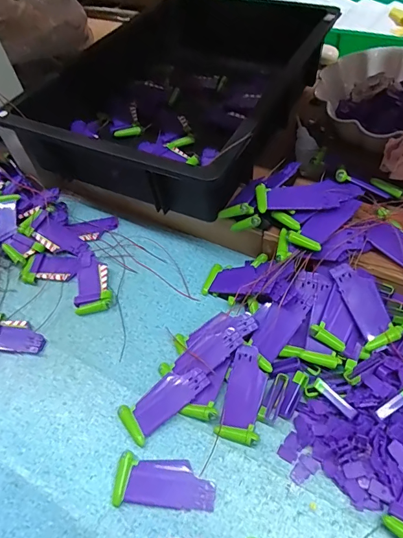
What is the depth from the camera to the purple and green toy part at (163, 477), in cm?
35.7
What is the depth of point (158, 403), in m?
0.391
